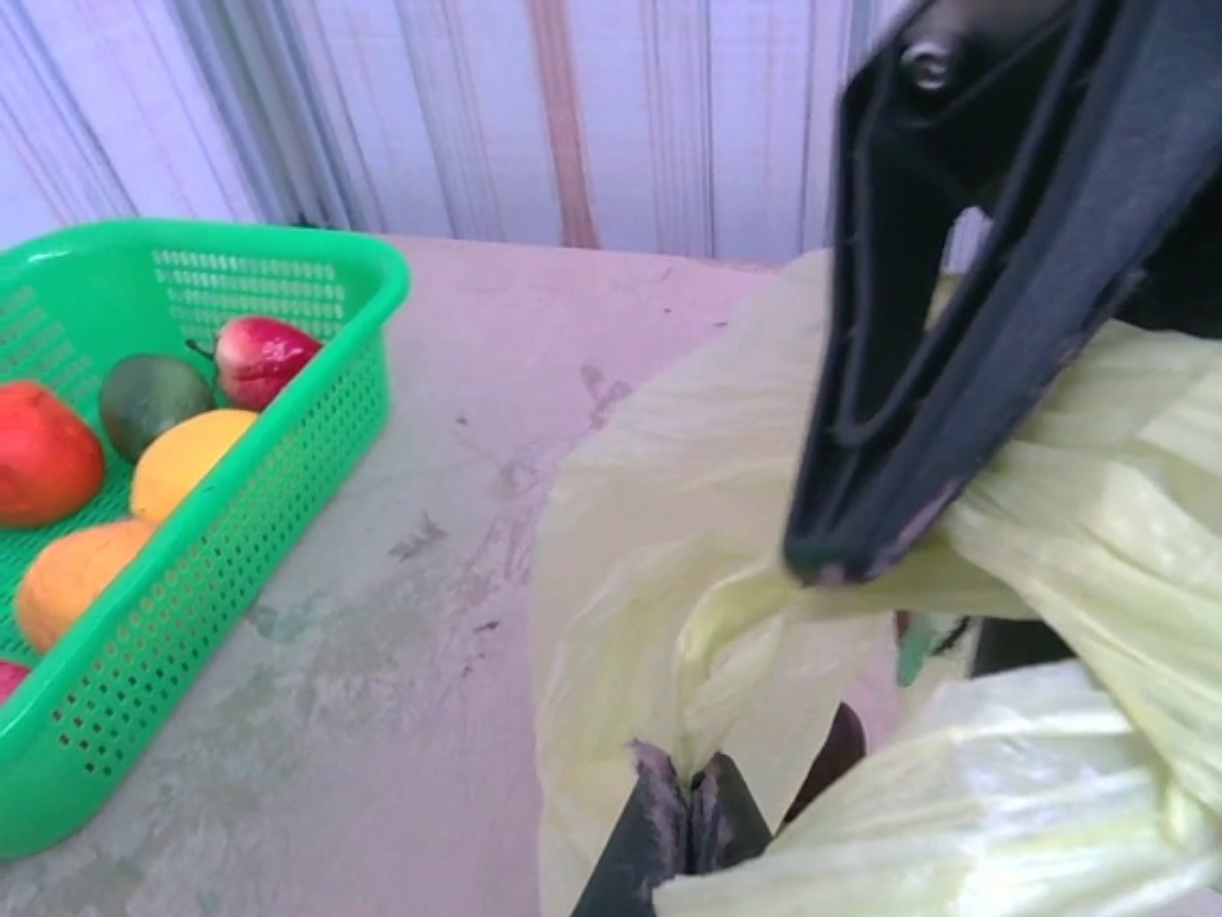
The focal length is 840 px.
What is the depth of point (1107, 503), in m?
0.076
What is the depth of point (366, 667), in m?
0.390
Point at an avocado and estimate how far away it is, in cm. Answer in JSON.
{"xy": [150, 394], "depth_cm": 45.4}
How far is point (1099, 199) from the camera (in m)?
0.073
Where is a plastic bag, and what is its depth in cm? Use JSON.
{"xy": [1037, 811], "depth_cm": 7.1}
